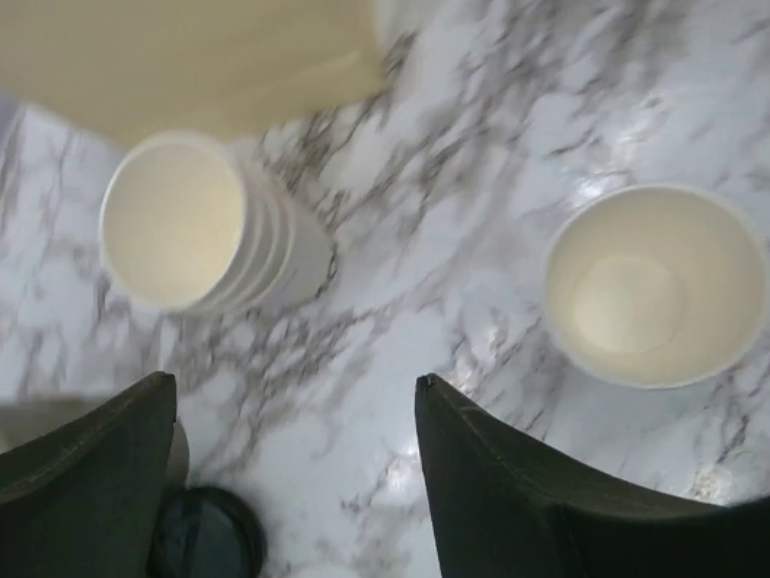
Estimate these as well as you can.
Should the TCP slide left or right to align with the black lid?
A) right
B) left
B
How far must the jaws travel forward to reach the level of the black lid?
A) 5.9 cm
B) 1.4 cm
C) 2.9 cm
A
